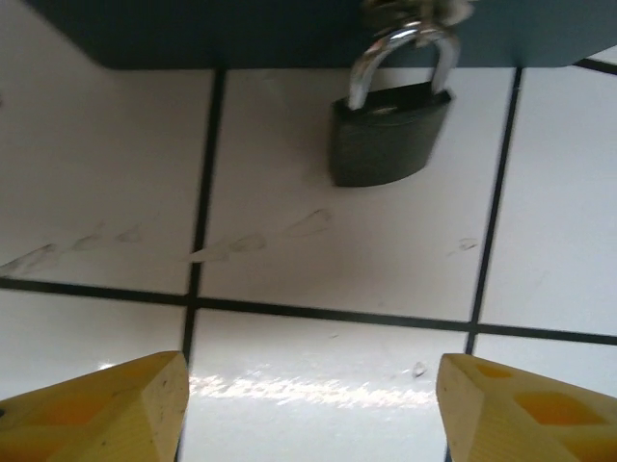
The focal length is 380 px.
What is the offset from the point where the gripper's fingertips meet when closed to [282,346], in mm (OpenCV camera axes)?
(-9, 4, 34)

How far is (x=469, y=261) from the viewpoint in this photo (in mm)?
135

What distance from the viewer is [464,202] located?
13.3 cm

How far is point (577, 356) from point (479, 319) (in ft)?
0.150

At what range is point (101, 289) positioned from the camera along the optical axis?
118mm

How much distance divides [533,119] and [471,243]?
0.160 feet

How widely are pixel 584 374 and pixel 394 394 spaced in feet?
0.255

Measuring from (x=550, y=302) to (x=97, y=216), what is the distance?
161 millimetres

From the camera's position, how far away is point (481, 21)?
0.095 m

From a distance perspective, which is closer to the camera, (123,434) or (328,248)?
(123,434)

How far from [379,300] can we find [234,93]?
8.3 centimetres

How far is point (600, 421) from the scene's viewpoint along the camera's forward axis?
0.203 feet

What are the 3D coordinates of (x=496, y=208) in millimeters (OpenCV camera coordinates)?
(68, -9, 135)

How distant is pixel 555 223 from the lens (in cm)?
13.9

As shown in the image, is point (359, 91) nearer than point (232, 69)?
Yes

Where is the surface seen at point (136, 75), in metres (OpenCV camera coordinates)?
(-0.051, -0.047, 0.113)

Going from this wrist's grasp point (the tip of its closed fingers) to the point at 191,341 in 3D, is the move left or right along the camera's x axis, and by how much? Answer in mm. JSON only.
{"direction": "left", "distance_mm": 39}

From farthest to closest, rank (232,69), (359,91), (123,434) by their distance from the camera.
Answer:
(232,69) → (359,91) → (123,434)

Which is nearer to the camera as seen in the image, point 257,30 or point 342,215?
point 257,30

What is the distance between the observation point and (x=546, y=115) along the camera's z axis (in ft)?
0.440

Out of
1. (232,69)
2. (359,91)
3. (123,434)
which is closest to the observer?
(123,434)

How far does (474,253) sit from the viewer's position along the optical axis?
135 mm

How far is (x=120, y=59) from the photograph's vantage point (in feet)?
0.345

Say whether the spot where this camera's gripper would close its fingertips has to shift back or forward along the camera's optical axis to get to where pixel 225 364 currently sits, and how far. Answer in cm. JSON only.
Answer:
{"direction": "forward", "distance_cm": 3.2}

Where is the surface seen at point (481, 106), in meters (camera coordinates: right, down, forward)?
(0.060, -0.044, 0.130)

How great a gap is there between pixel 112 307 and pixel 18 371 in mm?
34

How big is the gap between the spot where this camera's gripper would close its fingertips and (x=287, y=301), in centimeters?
3.6
